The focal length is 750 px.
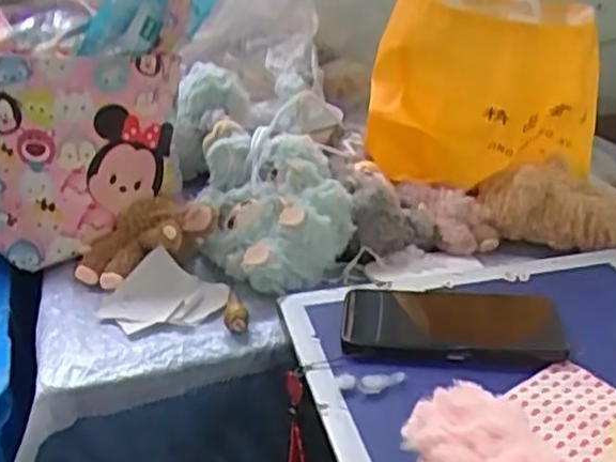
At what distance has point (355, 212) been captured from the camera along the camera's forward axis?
690 millimetres

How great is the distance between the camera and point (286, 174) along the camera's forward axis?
2.305ft

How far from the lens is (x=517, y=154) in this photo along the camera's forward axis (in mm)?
803

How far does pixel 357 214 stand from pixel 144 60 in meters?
0.240

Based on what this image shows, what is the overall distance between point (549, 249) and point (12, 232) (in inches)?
20.15

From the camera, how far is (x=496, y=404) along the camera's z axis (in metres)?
0.409

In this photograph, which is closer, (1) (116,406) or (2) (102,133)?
(1) (116,406)

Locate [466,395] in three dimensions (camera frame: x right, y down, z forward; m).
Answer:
(0.090, 0.093, 0.421)

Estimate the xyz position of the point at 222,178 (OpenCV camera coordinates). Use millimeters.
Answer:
(-89, -56, 783)

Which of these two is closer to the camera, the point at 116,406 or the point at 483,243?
the point at 116,406

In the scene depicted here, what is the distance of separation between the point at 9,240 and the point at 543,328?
1.604 feet

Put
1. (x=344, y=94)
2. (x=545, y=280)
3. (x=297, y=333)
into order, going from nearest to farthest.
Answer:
1. (x=297, y=333)
2. (x=545, y=280)
3. (x=344, y=94)

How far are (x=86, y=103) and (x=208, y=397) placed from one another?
27.8 cm

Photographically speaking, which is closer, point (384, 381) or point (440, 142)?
point (384, 381)

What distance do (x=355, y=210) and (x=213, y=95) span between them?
9.81 inches

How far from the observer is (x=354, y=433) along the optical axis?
480 millimetres

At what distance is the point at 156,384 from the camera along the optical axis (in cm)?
58.0

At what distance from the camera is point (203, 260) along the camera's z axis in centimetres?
72.5

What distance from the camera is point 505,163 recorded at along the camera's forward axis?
77.4 cm

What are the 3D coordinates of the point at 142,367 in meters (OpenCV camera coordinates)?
(-0.130, 0.107, 0.587)

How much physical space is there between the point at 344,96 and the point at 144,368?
1.964 feet

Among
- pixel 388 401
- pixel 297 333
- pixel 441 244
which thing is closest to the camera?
pixel 388 401

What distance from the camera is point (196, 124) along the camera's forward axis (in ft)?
2.768
